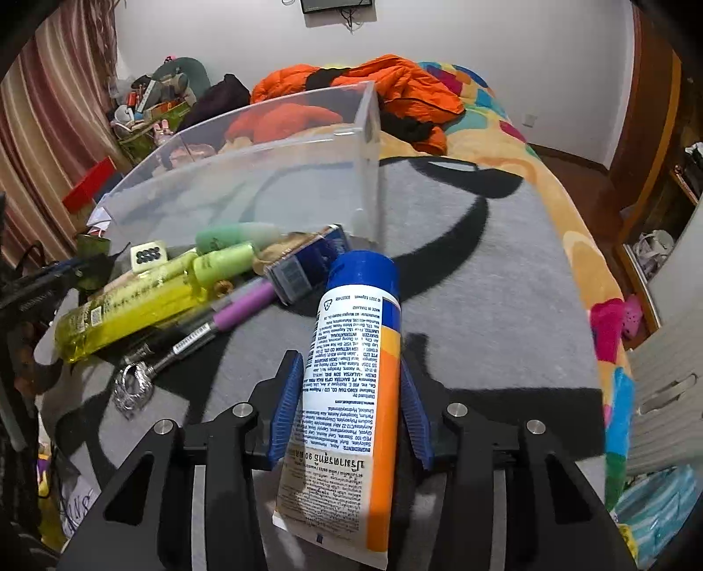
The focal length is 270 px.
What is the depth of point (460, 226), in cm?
17.0
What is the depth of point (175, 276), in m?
0.168
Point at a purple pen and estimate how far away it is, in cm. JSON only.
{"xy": [237, 312], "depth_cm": 15.4}
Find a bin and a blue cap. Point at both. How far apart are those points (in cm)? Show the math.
Bin: at (263, 175), depth ≈ 14.8 cm
Blue cap: at (363, 271), depth ≈ 12.0 cm
Difference across the image ≈ 8.4 cm
Depth difference = 14.8 - 12.0 = 2.8 cm
Total distance = sqrt(difference across the image^2 + depth difference^2) = sqrt(8.4^2 + 2.8^2) = 8.9 cm
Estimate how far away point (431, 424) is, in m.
0.069
